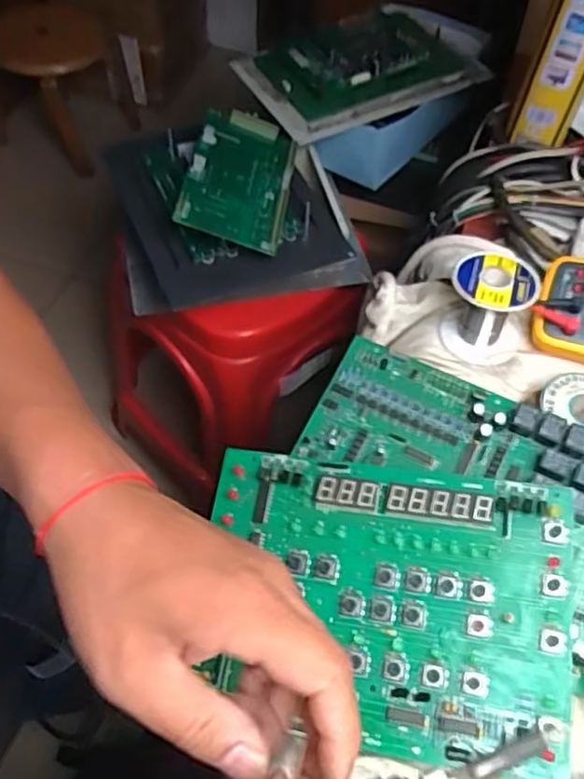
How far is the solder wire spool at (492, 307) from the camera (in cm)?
52.6
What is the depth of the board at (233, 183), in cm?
78.8
